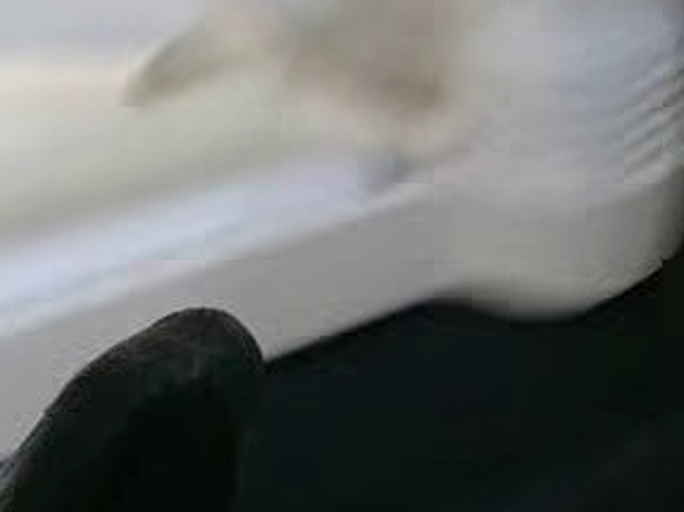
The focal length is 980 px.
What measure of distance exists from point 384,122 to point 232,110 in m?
0.034

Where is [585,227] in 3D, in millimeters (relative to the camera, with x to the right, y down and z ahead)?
(50, -6, 195)

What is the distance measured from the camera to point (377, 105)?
0.207 metres

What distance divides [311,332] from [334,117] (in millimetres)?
46

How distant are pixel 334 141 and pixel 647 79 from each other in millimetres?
65

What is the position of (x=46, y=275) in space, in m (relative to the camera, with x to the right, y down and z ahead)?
(-0.053, 0.003, 0.182)

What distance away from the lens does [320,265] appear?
196 mm

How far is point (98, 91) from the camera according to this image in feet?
0.741

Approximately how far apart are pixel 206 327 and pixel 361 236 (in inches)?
3.96

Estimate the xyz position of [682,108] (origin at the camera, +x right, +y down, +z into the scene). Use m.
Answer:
(0.068, -0.029, 0.185)

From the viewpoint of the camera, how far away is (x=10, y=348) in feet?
0.586

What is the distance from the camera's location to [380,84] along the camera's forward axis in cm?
21.1

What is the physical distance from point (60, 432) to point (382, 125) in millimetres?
138

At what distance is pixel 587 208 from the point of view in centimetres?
19.1

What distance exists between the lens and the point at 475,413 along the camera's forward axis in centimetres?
19.4

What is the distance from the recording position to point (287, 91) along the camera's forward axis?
21.4cm

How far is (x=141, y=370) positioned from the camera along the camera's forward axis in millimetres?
83

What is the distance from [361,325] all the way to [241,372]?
114mm
